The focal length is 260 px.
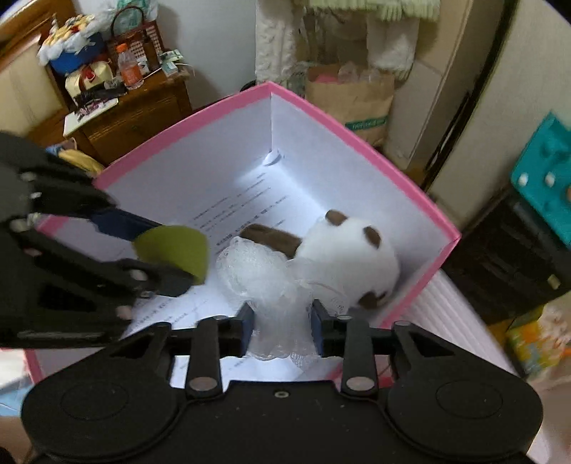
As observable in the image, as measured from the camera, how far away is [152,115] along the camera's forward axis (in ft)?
2.482

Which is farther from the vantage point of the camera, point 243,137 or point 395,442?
point 243,137

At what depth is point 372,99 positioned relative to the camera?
0.778 metres

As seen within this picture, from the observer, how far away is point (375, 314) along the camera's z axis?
175mm

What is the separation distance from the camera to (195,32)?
0.843 metres

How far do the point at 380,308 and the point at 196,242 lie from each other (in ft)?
0.434

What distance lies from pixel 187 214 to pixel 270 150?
0.119 meters

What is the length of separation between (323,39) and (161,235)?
1258mm

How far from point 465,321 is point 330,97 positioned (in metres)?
0.784

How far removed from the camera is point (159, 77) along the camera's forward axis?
2.256 ft

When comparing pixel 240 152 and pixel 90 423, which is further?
pixel 240 152

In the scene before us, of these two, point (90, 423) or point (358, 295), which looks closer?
point (90, 423)

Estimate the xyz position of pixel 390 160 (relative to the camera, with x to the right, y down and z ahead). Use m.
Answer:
(0.530, -0.425, 1.162)

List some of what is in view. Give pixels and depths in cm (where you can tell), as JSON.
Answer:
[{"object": "cluttered wooden cabinet", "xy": [135, 110], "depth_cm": 70.5}, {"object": "white mesh bath puff", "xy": [257, 271]}, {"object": "plush", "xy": [350, 250], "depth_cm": 18.5}]

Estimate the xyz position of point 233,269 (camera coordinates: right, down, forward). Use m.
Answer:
(-0.027, 0.012, 0.148)

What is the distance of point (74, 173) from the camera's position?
0.388 ft

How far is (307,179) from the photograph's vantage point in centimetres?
26.8

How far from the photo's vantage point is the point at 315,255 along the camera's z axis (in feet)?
0.665
